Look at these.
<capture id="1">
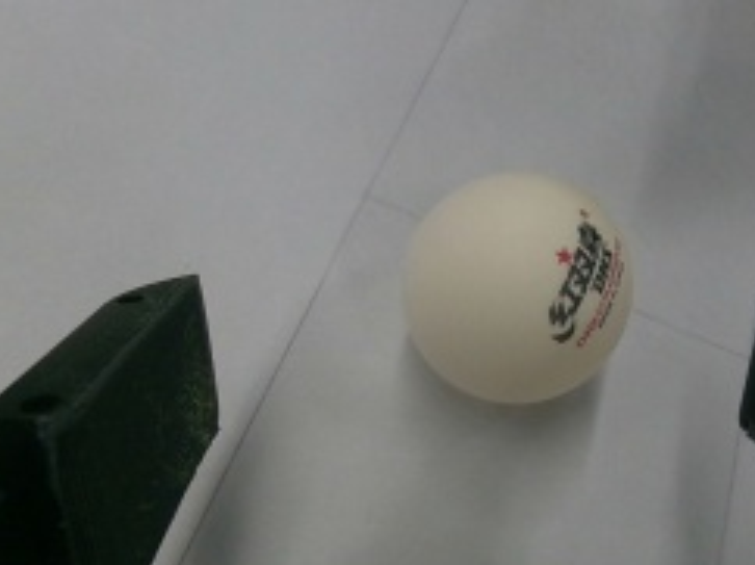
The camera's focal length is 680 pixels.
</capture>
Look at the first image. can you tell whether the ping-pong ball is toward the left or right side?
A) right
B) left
A
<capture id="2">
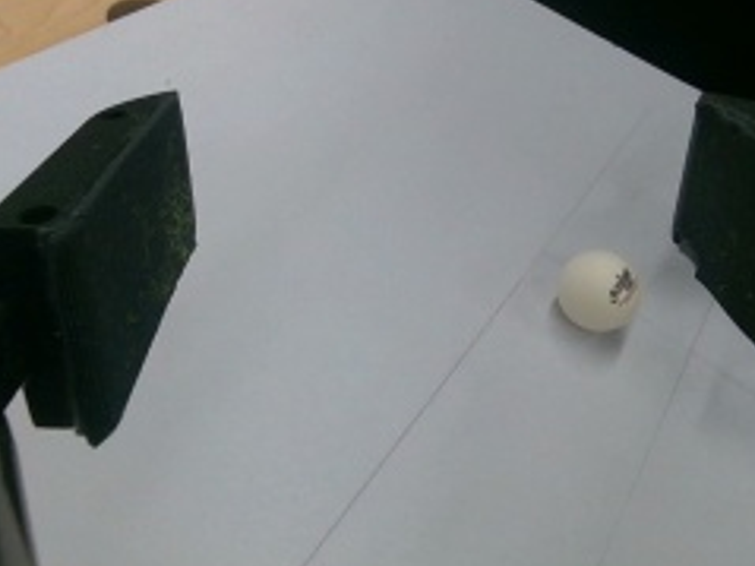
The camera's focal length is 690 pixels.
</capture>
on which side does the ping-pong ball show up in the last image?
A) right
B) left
A
